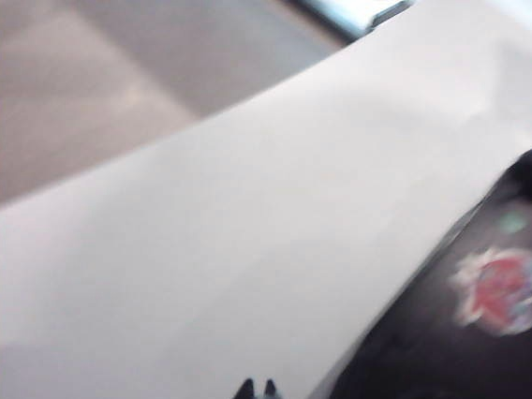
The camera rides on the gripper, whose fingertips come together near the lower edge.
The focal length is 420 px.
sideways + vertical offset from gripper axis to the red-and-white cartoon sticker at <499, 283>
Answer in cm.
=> It's 9.1cm right and 2.6cm down in the gripper's frame.
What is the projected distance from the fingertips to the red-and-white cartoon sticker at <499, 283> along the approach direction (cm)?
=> Approx. 7.7cm.
